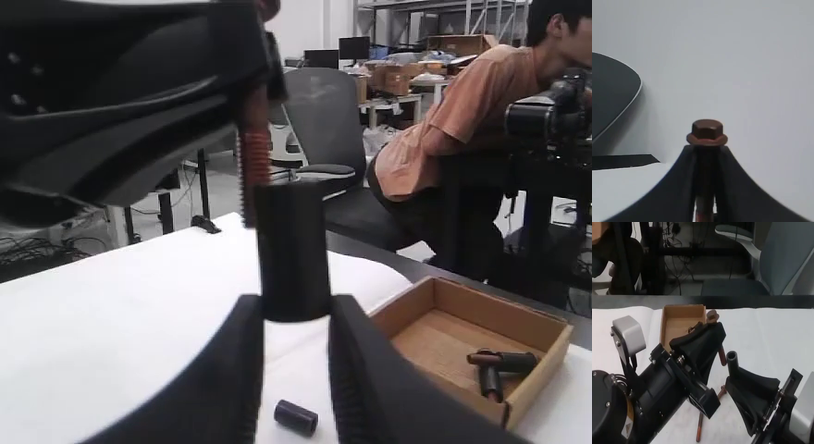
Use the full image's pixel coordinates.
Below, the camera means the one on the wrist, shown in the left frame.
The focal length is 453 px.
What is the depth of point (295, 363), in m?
0.460
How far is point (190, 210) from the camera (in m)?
2.993
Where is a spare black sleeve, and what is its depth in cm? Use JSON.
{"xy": [296, 417], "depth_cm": 37.5}
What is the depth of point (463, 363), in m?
0.452
